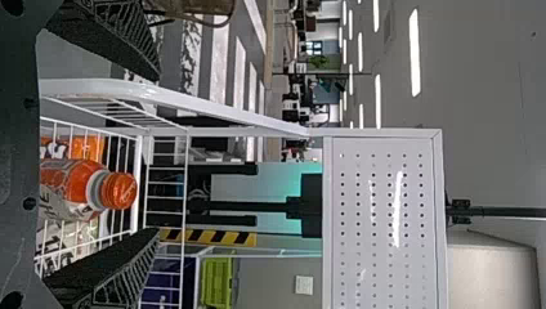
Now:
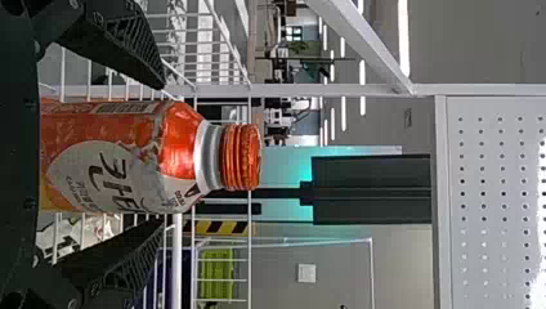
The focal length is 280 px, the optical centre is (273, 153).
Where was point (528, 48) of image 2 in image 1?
[528, 67]
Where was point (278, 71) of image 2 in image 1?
[296, 85]
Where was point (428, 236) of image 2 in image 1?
hidden
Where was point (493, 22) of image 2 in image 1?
[496, 41]
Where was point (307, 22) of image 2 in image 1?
[327, 36]
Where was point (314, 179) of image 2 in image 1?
[302, 195]
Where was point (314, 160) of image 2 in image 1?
[304, 176]
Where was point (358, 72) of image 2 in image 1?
[374, 87]
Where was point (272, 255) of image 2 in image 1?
[271, 266]
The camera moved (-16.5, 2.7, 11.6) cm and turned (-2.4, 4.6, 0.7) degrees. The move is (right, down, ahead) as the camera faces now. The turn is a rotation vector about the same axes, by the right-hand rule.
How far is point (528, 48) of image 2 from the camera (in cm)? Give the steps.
In image 1: (528, 67)
Lens distortion: small
Without the rotation = (528, 67) rotated by (2.4, -4.6, -0.7) degrees = (492, 57)
Shift in x = 492 - 528 = -36 px
Pixels from centre = 492 - 273 = 219 px
Depth = (focal length * move right - pixels from centre * move ahead) / shift = (280 * (-16.5) - 219 * 11.6) / (-36) = (-4620 - 2540.4) / (-36) = -7160.4 / (-36) = 198.9 cm
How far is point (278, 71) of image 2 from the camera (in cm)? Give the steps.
In image 1: (296, 85)
Lens distortion: small
Without the rotation = (296, 85) rotated by (2.4, -4.6, -0.7) degrees = (273, 73)
Shift in x = 273 - 278 = -5 px, too small to triangulate
Estimated depth ~ 960.3 cm
